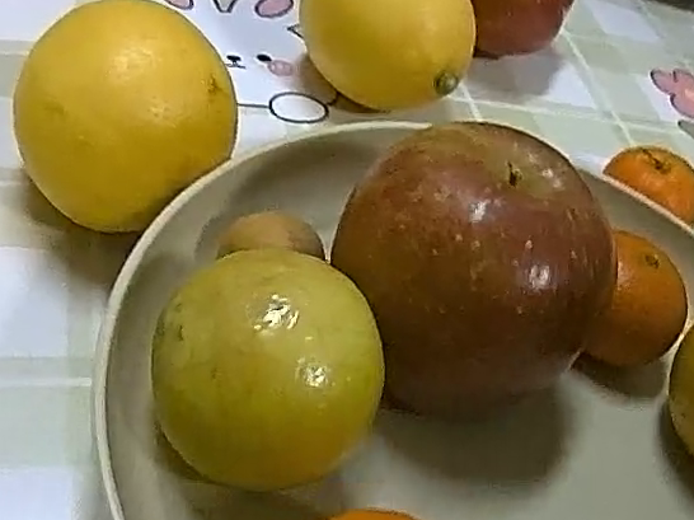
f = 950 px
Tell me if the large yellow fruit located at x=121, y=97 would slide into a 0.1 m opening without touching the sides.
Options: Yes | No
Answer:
Yes
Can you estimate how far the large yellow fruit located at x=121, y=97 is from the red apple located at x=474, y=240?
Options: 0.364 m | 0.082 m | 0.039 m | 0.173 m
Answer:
0.082 m
